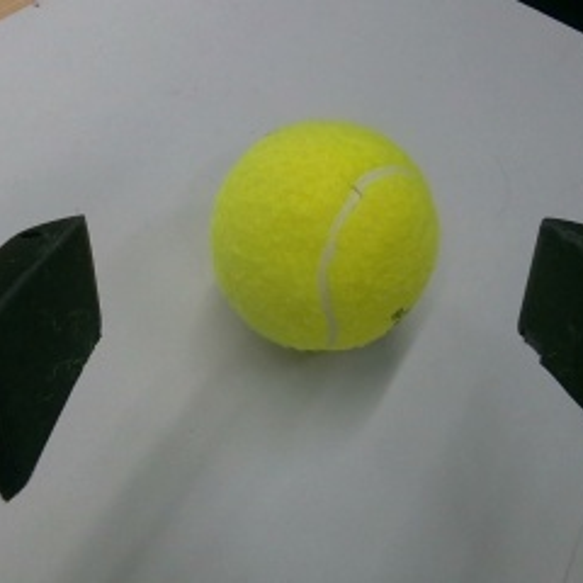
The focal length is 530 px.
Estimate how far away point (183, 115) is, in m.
0.22
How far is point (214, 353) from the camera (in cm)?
17.0
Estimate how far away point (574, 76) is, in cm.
27.4
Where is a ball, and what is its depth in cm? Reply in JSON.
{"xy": [324, 234], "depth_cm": 12.8}
